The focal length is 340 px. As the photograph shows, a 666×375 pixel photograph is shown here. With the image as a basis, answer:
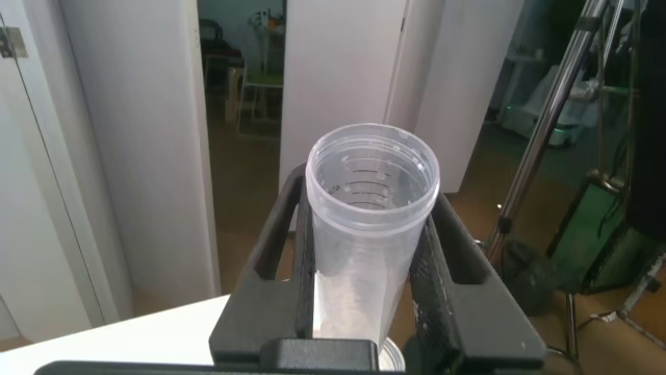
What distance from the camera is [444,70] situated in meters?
1.559

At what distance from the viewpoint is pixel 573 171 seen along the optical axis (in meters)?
2.688

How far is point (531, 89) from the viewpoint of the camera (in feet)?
10.606

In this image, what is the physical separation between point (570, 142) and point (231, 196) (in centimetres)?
327.4

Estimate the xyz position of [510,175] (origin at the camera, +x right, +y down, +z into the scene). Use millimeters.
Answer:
(1270, -110, 2373)

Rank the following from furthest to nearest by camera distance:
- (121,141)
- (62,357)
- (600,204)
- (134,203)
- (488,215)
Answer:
1. (488,215)
2. (600,204)
3. (134,203)
4. (121,141)
5. (62,357)

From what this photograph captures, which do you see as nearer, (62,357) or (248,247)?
(62,357)

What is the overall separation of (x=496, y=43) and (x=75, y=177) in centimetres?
167.3

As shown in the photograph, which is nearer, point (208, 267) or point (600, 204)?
point (208, 267)

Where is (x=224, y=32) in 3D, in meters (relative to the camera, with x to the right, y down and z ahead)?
(-1.075, -1.600, 3.398)

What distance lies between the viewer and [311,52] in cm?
111.5

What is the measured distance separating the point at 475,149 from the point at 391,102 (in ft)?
5.612

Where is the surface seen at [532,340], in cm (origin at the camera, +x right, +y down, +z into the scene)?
(3.9, 2.9, 6.5)

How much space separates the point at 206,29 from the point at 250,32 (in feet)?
2.226

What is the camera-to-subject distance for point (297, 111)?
1.214m

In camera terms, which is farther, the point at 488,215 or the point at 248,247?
the point at 488,215

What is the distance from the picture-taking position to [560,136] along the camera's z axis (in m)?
3.135

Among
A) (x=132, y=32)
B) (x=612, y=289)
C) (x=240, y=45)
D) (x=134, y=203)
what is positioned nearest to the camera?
(x=132, y=32)

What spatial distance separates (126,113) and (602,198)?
1611mm

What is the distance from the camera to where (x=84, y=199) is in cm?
68.3

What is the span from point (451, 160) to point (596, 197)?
68.1cm

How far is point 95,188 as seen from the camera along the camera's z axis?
2.541ft

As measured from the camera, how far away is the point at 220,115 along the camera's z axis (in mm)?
2658
